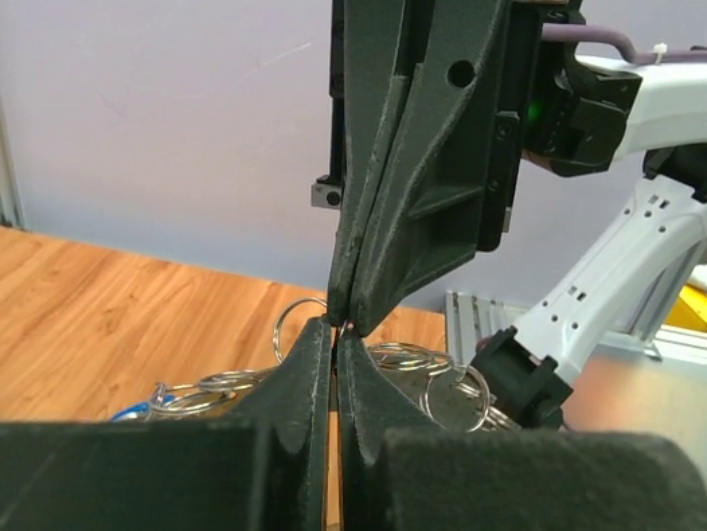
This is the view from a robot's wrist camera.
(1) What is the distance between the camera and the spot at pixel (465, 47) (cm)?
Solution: 15.4 cm
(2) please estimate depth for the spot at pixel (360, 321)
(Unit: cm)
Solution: 13.0 cm
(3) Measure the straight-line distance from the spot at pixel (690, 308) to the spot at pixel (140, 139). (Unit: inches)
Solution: 44.3 in
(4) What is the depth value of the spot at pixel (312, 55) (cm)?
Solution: 67.9 cm
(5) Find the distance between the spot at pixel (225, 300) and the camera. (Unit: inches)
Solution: 28.5 in
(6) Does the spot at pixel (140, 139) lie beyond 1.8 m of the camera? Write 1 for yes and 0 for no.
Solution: 0
